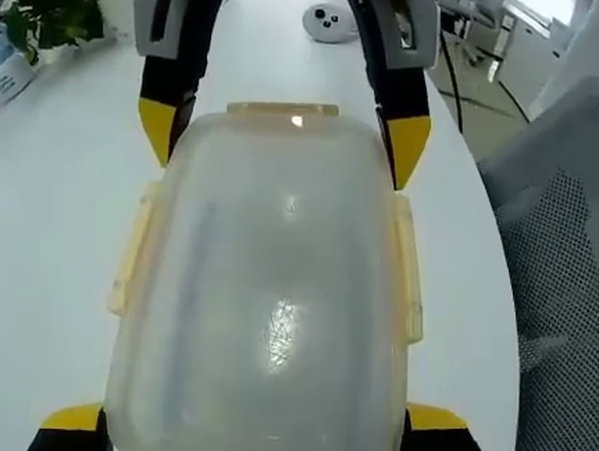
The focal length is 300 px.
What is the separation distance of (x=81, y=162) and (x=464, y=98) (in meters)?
2.427

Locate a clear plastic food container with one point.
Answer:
(263, 309)

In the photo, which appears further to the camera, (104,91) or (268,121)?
(104,91)

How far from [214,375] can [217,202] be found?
6.5 cm

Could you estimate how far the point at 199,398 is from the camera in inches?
3.02

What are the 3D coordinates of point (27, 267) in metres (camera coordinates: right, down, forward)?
(-0.237, 0.026, 0.174)

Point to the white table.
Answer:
[7,294]

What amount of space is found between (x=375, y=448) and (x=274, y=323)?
0.177ft

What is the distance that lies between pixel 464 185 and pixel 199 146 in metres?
0.220

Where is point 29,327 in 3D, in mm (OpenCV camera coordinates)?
(-210, 71, 147)

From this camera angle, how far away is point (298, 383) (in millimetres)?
81

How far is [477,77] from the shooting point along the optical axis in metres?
2.154

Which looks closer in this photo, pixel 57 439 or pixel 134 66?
pixel 57 439

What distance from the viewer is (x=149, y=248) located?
0.340ft

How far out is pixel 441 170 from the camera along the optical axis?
24.1cm

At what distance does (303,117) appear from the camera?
13.8cm

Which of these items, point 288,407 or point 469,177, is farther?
point 469,177

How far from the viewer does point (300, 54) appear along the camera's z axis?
343 mm

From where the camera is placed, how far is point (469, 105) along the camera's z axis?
6.016ft
